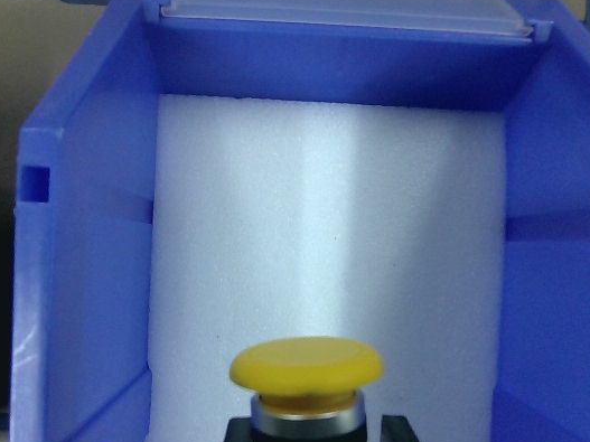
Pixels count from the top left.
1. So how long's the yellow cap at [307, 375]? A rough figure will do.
4 cm
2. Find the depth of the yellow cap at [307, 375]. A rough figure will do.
13 cm
